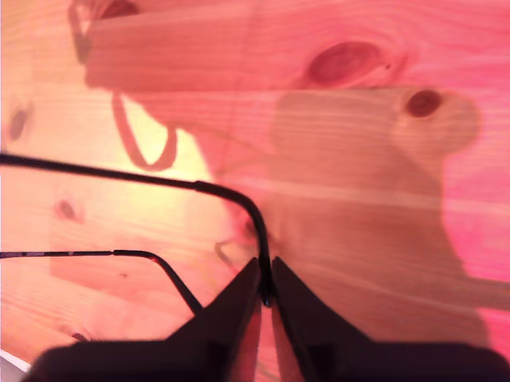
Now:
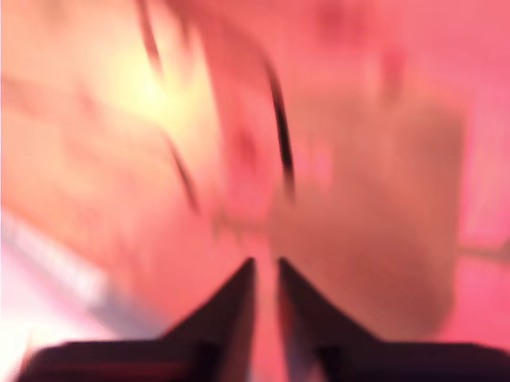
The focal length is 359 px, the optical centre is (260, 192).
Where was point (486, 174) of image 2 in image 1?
out of view
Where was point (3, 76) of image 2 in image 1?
out of view
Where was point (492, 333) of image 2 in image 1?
out of view
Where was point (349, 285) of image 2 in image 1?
hidden
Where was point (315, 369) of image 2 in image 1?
on the gripper
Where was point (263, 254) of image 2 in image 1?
hidden
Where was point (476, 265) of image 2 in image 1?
out of view
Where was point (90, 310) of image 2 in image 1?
out of view
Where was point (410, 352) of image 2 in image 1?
on the gripper
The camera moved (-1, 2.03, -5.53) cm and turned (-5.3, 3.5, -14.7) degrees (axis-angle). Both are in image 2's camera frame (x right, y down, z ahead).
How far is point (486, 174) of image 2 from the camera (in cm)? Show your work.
Same point in image 1: out of view, so can't triangulate
Depth ≈ 20.3 cm
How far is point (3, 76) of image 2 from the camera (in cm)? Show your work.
Same point in image 1: out of view, so can't triangulate
Depth ≈ 36.2 cm
